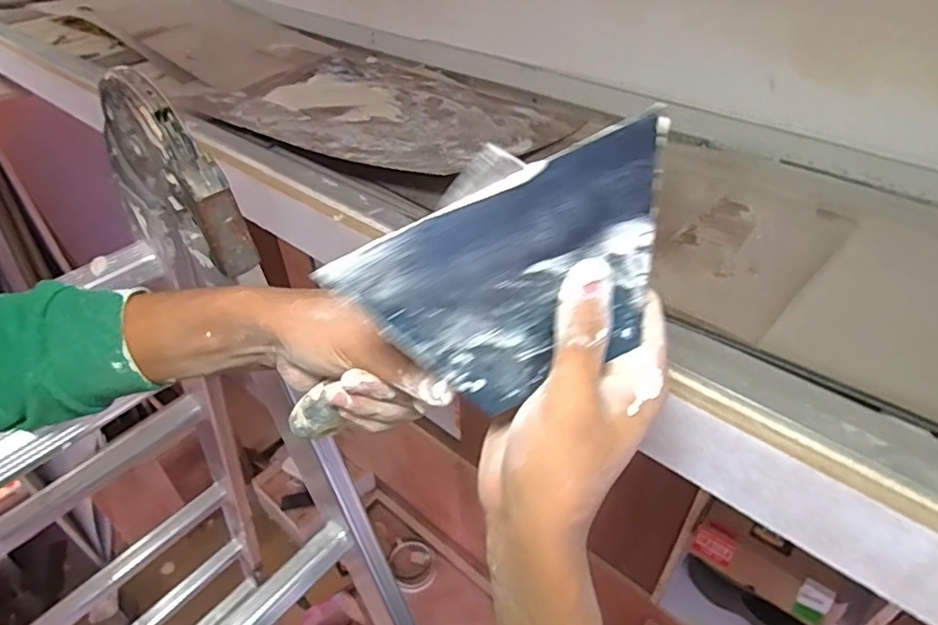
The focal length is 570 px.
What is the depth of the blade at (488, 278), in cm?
24.6
